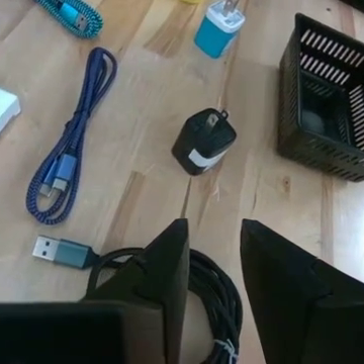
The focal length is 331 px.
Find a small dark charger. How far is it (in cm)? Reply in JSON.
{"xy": [204, 142], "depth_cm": 23.1}
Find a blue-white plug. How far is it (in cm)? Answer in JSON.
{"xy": [219, 28], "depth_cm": 30.7}
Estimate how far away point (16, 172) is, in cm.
21.3
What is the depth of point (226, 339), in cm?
19.2
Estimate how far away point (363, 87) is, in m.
0.353
